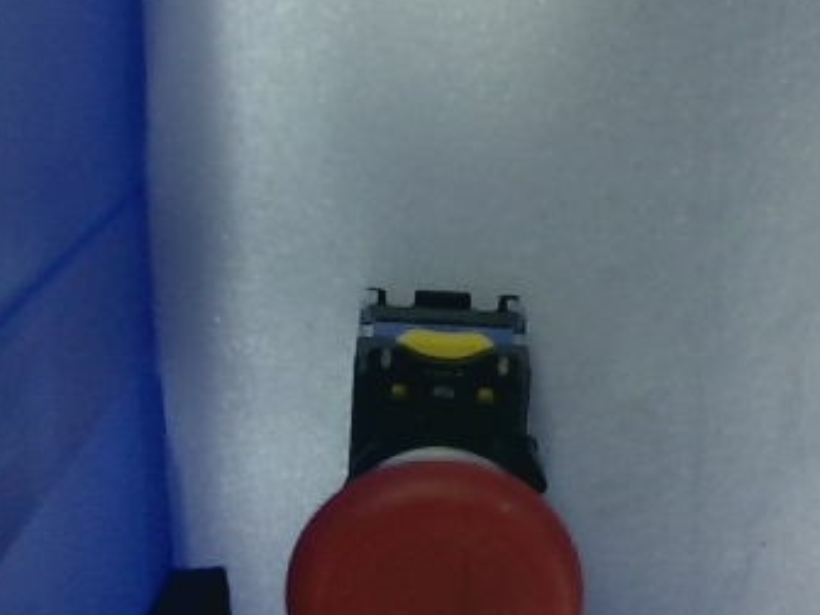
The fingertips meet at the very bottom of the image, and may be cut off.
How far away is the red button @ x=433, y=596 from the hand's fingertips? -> About 2.5 centimeters.
